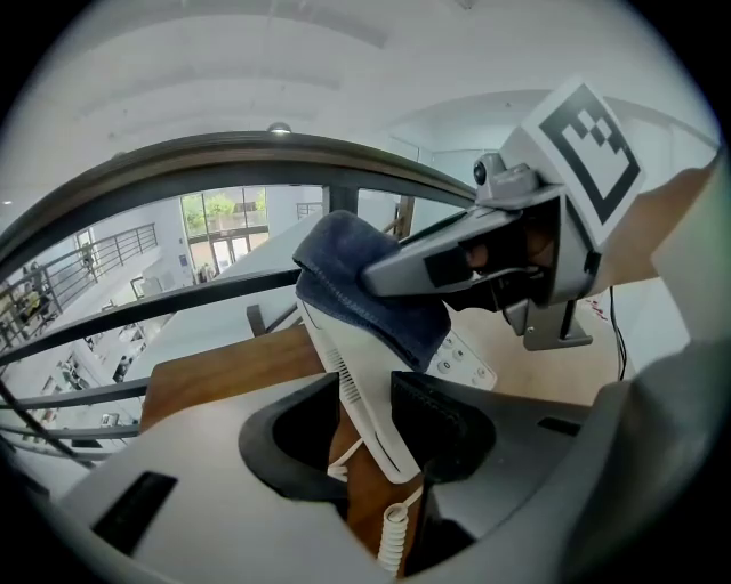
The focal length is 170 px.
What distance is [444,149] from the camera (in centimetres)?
383.3

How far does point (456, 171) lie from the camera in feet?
12.59

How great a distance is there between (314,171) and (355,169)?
0.226ft

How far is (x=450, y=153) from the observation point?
3.75 metres

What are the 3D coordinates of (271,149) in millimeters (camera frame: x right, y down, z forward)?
(-123, -182, 166)

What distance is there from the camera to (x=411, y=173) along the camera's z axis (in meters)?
0.30

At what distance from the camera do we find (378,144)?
3322 mm

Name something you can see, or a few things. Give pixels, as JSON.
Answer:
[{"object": "coiled cord", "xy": [394, 530]}, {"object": "keys", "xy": [464, 359]}, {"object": "phone", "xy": [363, 388]}]

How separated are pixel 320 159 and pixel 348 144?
2.17 inches

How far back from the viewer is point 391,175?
0.28 metres

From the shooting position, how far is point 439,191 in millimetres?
379

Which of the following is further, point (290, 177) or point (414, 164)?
point (414, 164)

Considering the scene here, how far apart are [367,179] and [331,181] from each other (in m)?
0.07

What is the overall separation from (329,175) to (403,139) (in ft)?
17.02

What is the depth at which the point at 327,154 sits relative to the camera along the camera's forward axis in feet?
0.68

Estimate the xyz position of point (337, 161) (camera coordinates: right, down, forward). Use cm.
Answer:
(-4.6, -19.6, 21.9)
